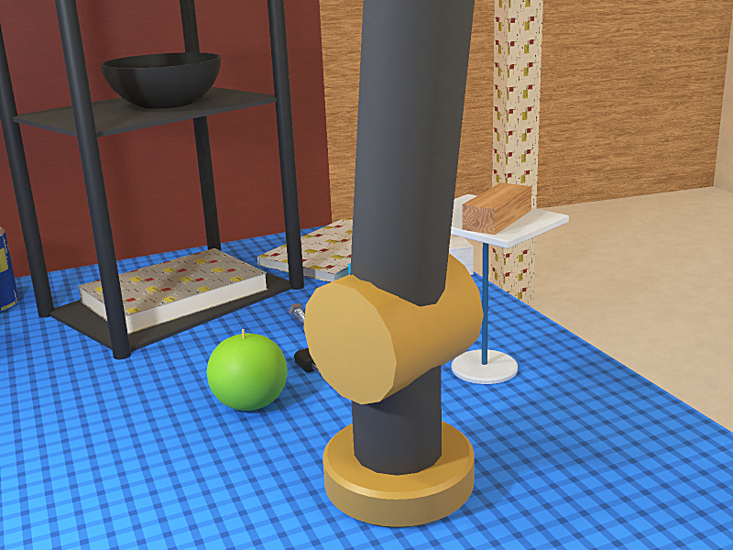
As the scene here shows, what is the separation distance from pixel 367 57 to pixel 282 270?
2.341 feet

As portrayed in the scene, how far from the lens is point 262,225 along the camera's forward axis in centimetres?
176.2

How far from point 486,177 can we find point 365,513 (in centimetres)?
389.5

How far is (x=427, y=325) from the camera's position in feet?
2.185

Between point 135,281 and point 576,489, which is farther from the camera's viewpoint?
point 135,281

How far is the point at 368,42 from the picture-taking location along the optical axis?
59.2cm

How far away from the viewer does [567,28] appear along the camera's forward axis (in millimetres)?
4327

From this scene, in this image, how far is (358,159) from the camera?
0.636 m

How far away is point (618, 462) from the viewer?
2.578 feet

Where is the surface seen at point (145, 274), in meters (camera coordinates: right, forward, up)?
(-0.312, 1.205, 0.001)

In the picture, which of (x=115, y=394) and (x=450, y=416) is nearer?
(x=450, y=416)

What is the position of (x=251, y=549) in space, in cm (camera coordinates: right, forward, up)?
(-9.3, 69.3, -22.3)

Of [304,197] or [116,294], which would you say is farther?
[304,197]

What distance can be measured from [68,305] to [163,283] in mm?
137

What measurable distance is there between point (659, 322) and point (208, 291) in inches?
97.45

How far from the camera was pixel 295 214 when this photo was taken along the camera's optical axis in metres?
1.174

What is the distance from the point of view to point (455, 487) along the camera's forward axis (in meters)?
0.714
